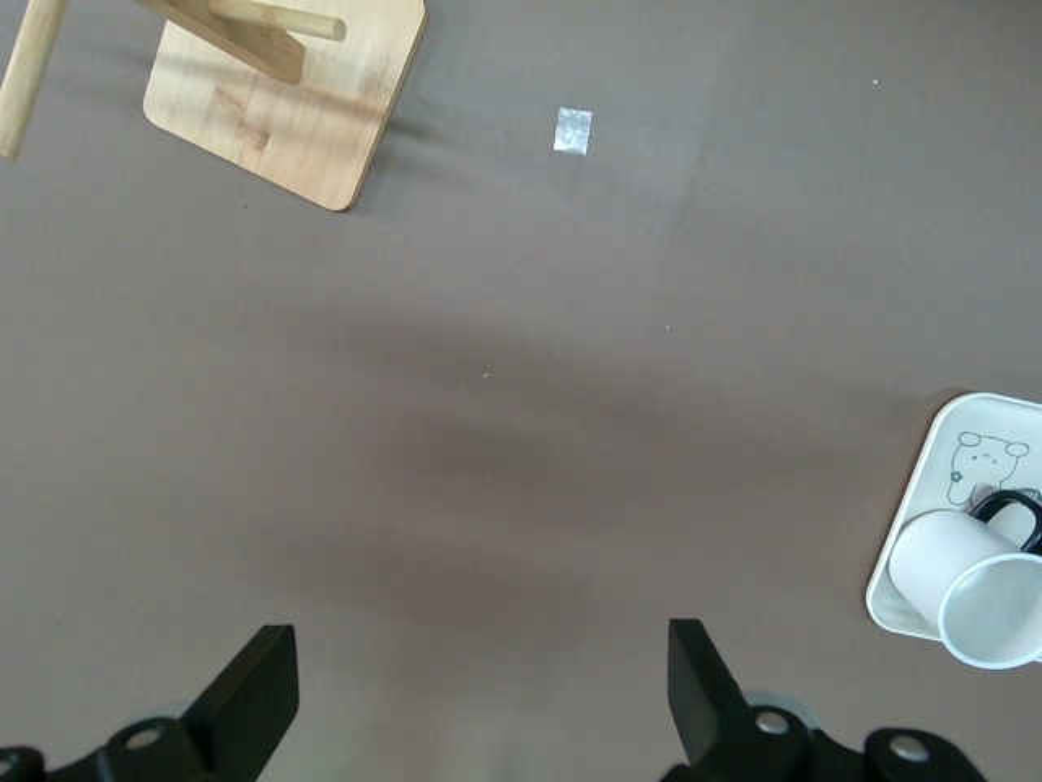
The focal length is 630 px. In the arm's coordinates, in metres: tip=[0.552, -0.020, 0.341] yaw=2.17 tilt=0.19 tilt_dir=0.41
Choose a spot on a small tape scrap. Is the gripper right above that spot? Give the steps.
Small tape scrap: pixel (572, 131)
Spot straight below the gripper: (528, 358)
Offset right in the image ≈ 0.033 m
Offset up in the image ≈ 0.166 m
Image right, in the arm's axes = (cos(yaw), sin(yaw)) = (cos(2.17), sin(2.17)) = (-0.564, 0.826)
Image up, in the arm's axes = (-sin(yaw), cos(yaw)) = (-0.826, -0.564)
Move = offset right × image right + offset up × image up = 0.033 × (-0.564, 0.826) + 0.166 × (-0.826, -0.564) = (-0.156, -0.066) m
Target = tip + move = (0.552, -0.020) + (-0.156, -0.066) = (0.396, -0.086) m
Distance to move = √((-0.156)² + (-0.066)²) = 0.169 m
Lined up (within 0.02 m)? 0.169 ≥ 0.02, so no
